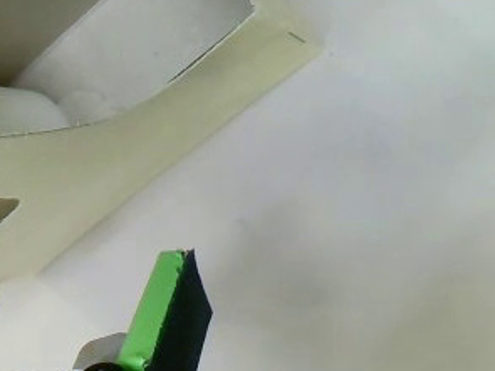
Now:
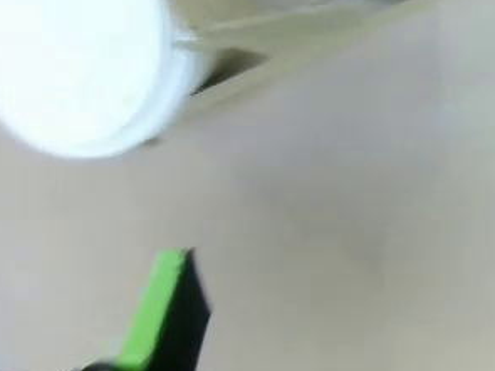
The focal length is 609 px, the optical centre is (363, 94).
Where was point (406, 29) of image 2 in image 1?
[283, 96]
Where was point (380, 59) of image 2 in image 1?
[254, 148]
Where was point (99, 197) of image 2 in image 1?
out of view
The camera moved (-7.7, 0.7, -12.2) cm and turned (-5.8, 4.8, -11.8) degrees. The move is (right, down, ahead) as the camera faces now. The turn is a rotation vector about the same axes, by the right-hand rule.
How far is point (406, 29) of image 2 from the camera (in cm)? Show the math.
Match in image 1: (283, 96)
Lens distortion: small
With the camera's turn undone = (283, 96) rotated by (5.8, -4.8, 11.8) degrees = (238, 12)
Disparity in x = 238 − 406 = -168 px
Pixels from centre = 238 − 363 = -125 px
Depth = (focal length × move right − pixels from centre × move ahead) / disparity = (609 × (-7.7) − (-125) × (-12.2)) / (-168) = (-4689.3 − 1525) / (-168) = -6214.3 / (-168) = 37.0 cm
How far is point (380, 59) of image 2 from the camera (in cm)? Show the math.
Match in image 1: (254, 148)
Lens distortion: small
With the camera's turn undone = (254, 148) rotated by (5.8, -4.8, 11.8) degrees = (198, 58)
Disparity in x = 198 − 380 = -182 px
Pixels from centre = 198 − 363 = -165 px
Depth = (focal length × move right − pixels from centre × move ahead) / disparity = (609 × (-7.7) − (-165) × (-12.2)) / (-182) = (-4689.3 − 2013) / (-182) = -6702.3 / (-182) = 36.8 cm
